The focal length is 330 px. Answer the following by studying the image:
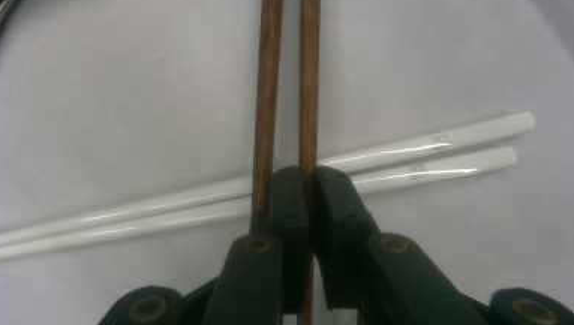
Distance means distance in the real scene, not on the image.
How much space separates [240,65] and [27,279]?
11.5cm

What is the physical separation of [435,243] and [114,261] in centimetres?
11.8

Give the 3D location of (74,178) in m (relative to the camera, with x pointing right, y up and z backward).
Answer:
(-0.079, -0.006, -0.118)

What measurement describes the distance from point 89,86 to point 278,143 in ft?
0.241

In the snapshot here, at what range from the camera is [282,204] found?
7.8 cm

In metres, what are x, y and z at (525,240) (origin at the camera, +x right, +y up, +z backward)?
(0.085, -0.028, -0.117)

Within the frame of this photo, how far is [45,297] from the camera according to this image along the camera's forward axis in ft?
0.395

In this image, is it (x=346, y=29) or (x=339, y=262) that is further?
(x=346, y=29)

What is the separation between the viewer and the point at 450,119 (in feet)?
0.379

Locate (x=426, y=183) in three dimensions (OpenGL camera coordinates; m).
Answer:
(0.049, -0.007, -0.117)

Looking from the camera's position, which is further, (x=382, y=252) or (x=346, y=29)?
(x=346, y=29)

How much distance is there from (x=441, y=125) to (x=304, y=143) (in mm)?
50

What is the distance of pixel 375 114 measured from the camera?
116 millimetres

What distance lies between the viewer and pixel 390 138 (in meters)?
0.116

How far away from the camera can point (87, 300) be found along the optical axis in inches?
4.73

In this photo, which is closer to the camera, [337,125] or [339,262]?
[339,262]

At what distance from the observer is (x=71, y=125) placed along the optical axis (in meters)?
0.118

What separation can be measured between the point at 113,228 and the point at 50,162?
0.034 m

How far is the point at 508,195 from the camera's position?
0.381 feet

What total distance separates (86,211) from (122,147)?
0.028 meters

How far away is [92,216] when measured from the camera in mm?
118
